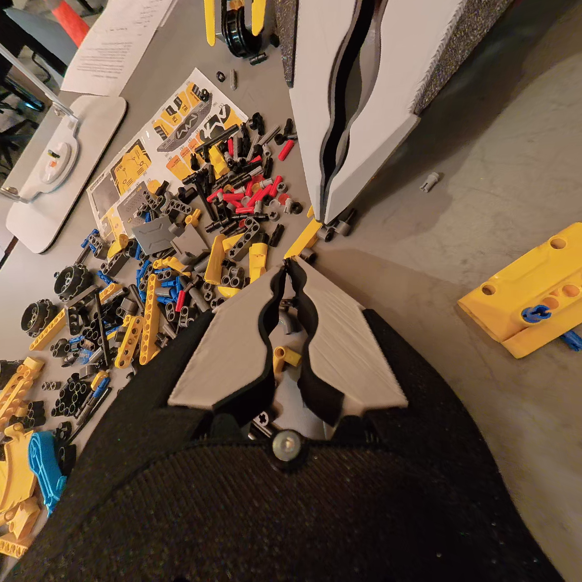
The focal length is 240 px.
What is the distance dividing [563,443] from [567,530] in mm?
29

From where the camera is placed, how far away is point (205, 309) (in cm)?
17.2

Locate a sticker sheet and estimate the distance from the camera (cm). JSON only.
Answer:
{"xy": [163, 141], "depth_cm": 25.8}

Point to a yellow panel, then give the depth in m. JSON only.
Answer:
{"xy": [523, 299], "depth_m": 0.104}

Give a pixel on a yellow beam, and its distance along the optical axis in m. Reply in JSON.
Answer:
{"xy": [304, 238], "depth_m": 0.155}

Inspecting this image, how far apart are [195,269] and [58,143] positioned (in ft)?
1.233

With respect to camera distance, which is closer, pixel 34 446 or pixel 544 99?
pixel 544 99

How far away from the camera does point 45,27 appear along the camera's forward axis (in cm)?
128.9

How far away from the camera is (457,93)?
5.73 inches

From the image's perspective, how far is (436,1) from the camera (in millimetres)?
79

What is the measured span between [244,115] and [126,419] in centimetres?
24.3

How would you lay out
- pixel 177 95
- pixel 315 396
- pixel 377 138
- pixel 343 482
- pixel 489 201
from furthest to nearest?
pixel 177 95 → pixel 489 201 → pixel 377 138 → pixel 315 396 → pixel 343 482

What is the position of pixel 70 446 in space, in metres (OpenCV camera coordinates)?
(-0.175, 0.123, 0.193)

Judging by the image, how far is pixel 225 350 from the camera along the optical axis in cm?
7.9

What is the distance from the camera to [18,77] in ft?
8.252

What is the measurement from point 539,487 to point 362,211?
146mm

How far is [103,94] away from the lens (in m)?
0.348

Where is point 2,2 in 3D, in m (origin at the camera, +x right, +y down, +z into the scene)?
(-1.189, -1.189, 1.007)

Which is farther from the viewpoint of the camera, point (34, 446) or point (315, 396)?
point (34, 446)

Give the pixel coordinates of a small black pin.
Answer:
[285,262]

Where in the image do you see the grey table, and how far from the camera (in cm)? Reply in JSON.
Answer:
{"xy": [472, 195], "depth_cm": 12.9}

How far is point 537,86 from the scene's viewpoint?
0.129 meters
